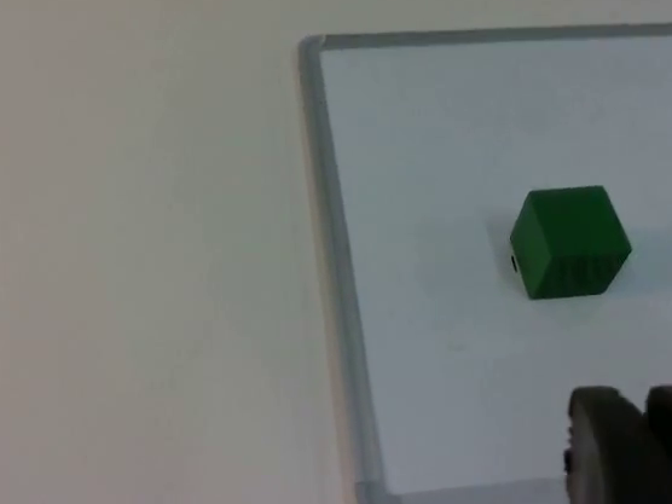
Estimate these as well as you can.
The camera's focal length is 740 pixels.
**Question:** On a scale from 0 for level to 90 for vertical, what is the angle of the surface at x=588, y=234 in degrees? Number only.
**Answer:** 2

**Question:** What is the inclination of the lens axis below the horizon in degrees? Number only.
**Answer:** 53

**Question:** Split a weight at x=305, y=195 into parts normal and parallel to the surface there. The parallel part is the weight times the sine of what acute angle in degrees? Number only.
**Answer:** 0

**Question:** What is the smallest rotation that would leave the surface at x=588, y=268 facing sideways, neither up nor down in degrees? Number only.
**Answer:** 4

